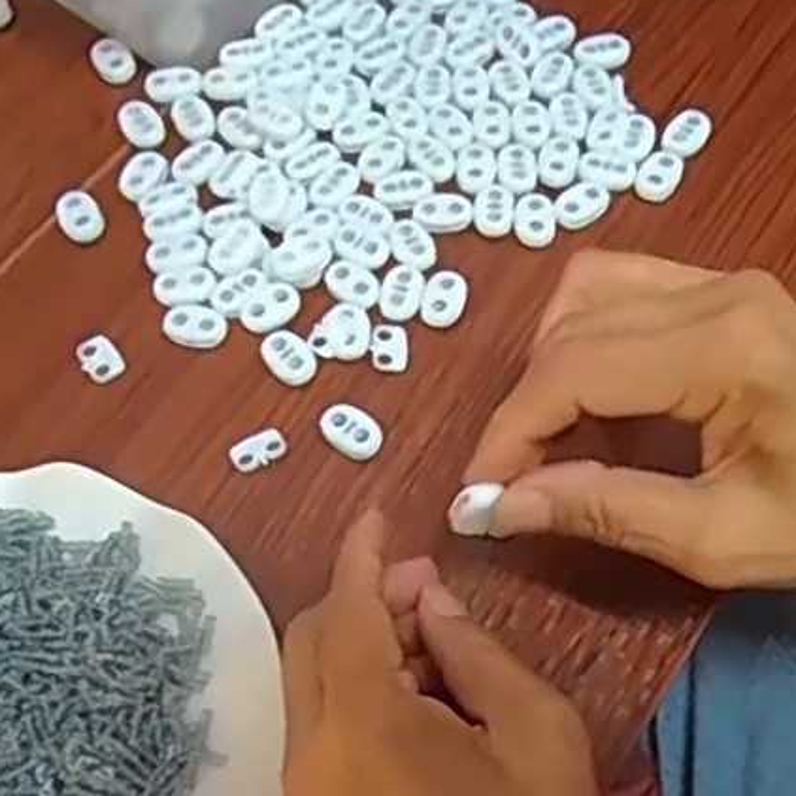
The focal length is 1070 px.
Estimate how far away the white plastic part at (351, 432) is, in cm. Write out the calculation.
Edges: (323, 412), (379, 450)
Actual span ≈ 2.3 cm
Apparent span = √((379 - 323)² + (450 - 412)²) = 68 px
Depth = focal length · actual span / apparent span = 1070 · 2.3 / 68 = 36.2 cm
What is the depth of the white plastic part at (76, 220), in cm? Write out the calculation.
Edges: (79, 189), (79, 244)
Actual span ≈ 2.1 cm
Apparent span = 244 - 189 = 55 px
Depth = focal length · actual span / apparent span = 1070 · 2.1 / 55 = 40.9 cm
